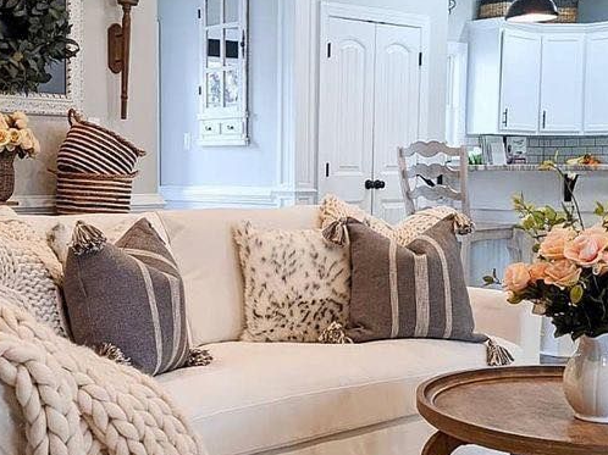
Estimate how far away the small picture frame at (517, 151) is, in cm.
1021.1
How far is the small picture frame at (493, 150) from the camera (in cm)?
996.1
